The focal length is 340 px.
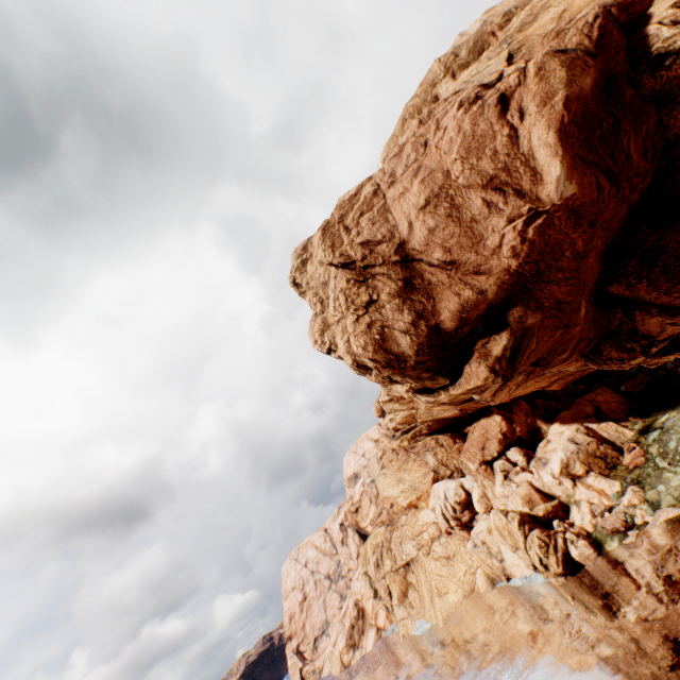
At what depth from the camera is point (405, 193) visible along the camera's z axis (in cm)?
1866

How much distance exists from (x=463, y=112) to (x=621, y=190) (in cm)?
860

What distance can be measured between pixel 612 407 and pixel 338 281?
1782 inches

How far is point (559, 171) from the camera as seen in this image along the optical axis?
47.7 ft

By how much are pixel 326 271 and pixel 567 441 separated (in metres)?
38.6

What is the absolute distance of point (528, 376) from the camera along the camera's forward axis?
2511cm

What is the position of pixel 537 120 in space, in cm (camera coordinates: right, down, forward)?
(864, -962, 1491)

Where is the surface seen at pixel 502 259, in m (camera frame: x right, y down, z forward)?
(7.94, -3.93, 16.66)

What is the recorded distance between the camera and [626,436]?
139 ft

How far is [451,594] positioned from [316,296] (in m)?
55.0

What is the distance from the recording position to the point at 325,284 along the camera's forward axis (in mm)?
26406

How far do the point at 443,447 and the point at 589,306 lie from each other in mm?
45382

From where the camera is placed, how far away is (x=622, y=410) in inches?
1774

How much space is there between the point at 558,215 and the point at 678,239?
10016mm

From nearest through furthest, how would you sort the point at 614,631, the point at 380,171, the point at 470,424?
the point at 380,171 → the point at 614,631 → the point at 470,424

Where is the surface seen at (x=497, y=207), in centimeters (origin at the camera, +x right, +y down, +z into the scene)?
(746, -626, 1608)

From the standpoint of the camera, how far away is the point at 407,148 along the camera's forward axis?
20.6m

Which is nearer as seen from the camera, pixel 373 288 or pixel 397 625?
pixel 373 288

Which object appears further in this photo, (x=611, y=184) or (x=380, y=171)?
(x=380, y=171)

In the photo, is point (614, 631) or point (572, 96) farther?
point (614, 631)

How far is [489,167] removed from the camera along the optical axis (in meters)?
15.9

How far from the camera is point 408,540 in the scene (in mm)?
66812

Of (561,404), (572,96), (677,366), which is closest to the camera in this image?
(572,96)
